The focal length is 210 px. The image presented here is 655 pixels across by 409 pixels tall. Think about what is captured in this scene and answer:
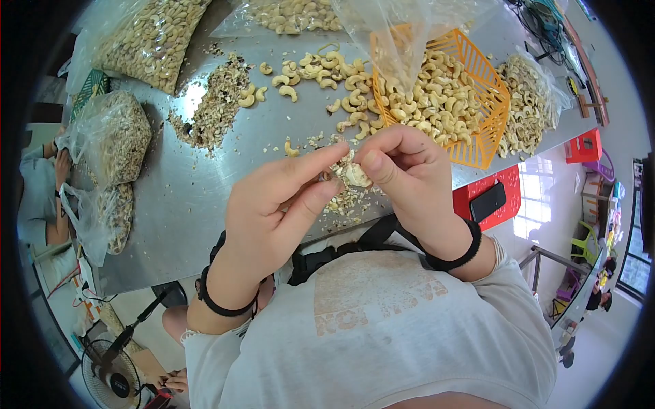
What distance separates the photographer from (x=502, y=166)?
30.8 cm

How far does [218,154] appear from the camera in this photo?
27.9cm

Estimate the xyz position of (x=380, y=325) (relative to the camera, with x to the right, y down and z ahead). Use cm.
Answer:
(3.3, 9.3, 14.1)

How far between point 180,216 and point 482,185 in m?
0.777

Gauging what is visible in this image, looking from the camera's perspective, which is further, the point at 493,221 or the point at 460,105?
the point at 493,221

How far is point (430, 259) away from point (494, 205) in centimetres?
51.8

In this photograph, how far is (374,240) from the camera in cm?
30.4

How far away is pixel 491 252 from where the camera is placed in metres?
0.212

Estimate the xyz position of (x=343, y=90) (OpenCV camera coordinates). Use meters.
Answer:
(0.009, -0.173, 0.282)

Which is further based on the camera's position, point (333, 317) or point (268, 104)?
point (268, 104)

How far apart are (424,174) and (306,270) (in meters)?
0.207

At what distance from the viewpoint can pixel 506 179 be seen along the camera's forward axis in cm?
55.7

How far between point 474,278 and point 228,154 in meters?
0.386

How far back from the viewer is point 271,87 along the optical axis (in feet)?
0.890

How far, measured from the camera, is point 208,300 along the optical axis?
0.180 metres

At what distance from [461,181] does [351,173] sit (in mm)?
267

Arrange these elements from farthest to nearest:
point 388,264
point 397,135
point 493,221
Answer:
1. point 493,221
2. point 388,264
3. point 397,135

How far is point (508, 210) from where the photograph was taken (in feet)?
1.895

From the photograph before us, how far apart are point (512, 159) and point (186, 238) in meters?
0.634

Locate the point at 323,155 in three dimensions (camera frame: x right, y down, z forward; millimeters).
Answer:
(-9, -31, 129)

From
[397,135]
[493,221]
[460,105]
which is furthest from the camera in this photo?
[493,221]

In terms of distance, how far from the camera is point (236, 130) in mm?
277

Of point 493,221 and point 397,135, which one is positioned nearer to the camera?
point 397,135
